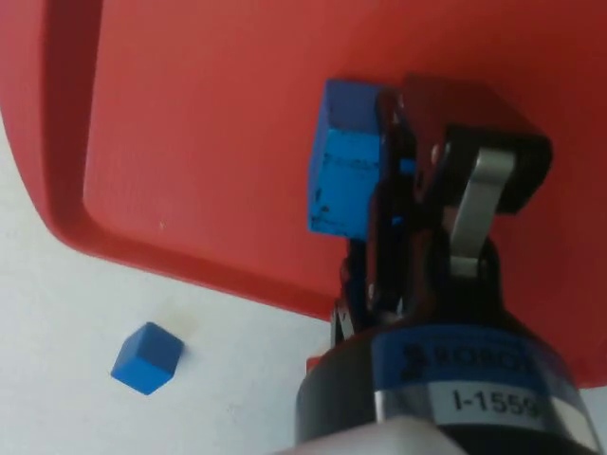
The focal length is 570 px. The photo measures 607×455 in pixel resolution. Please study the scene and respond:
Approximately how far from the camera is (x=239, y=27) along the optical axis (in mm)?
259

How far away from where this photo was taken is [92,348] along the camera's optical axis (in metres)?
0.394

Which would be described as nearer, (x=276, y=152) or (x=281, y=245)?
(x=276, y=152)

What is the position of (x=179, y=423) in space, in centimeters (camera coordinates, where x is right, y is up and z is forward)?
(-9.5, -14.0, 43.8)

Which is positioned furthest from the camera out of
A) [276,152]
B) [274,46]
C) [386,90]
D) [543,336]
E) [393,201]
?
[543,336]

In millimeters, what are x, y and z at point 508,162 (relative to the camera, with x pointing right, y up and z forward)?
(49, 18, 141)

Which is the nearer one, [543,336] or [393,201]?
[393,201]

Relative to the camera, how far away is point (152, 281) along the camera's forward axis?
0.355m

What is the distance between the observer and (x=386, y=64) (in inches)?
10.41

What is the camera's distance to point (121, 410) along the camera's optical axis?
1.420 feet

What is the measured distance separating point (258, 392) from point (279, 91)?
0.746 ft

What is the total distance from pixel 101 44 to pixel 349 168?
0.132 meters

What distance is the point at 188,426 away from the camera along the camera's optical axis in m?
0.439

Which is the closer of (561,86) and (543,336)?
(561,86)

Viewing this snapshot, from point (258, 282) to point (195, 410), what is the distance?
14.2 centimetres

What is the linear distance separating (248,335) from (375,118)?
0.646 feet

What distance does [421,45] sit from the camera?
258mm

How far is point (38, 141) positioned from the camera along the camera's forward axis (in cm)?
27.3

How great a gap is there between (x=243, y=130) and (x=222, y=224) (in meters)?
0.060

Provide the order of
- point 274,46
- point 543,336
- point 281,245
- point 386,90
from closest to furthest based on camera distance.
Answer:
point 386,90, point 274,46, point 281,245, point 543,336

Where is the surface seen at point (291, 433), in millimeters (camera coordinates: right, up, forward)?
(-10, -148, 438)

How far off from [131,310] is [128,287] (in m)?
0.019

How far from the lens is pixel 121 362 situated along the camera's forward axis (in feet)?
1.189
